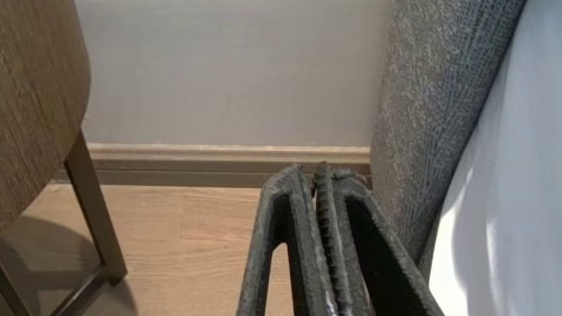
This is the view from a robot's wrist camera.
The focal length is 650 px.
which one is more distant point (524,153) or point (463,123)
point (463,123)

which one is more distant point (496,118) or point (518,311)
point (496,118)

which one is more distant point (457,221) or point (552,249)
point (457,221)

